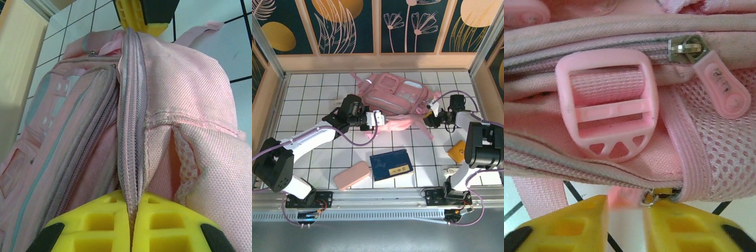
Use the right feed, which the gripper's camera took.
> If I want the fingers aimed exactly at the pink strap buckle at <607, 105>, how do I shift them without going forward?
left: 6 mm / up: 49 mm
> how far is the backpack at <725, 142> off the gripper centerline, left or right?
right: 35 mm
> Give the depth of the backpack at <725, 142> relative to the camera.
73 mm
